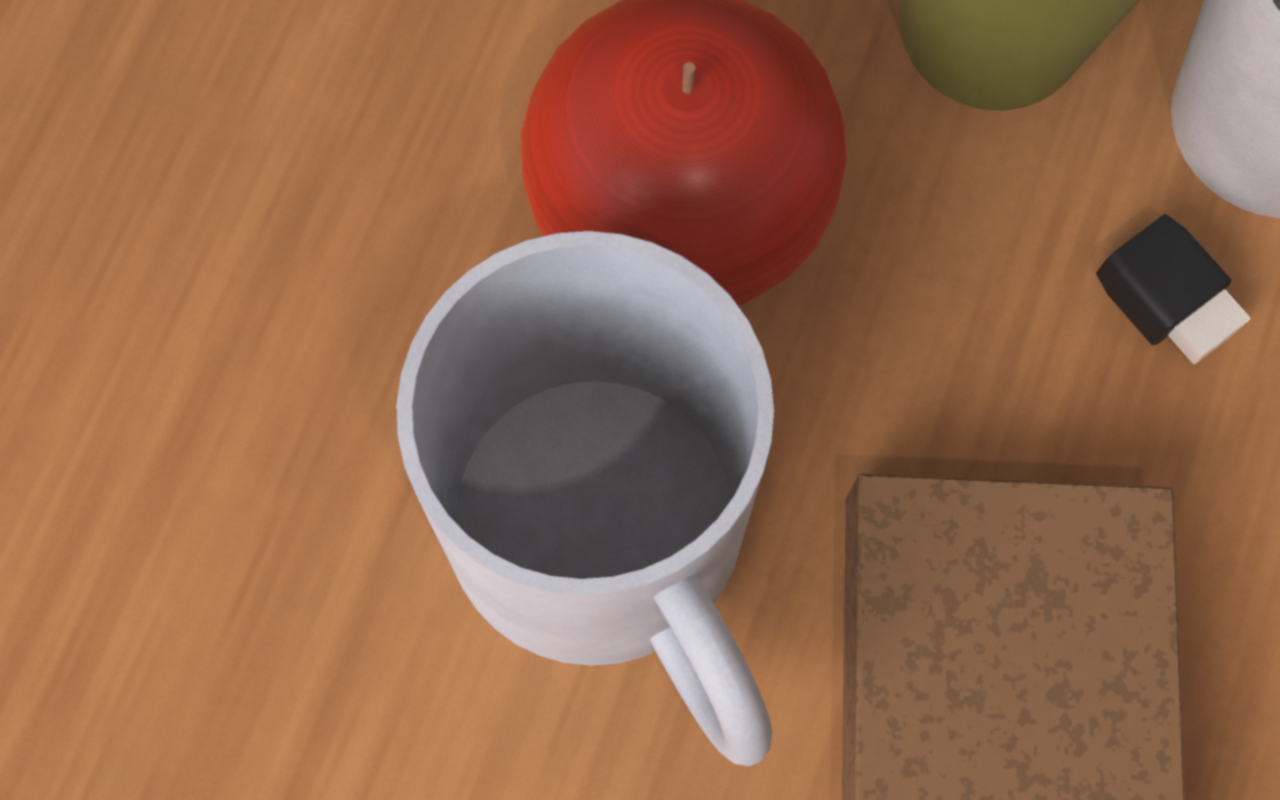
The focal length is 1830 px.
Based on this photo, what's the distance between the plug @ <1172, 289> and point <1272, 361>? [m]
0.036 m
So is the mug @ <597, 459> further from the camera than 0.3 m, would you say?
yes
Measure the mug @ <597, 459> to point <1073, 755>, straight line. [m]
0.132 m
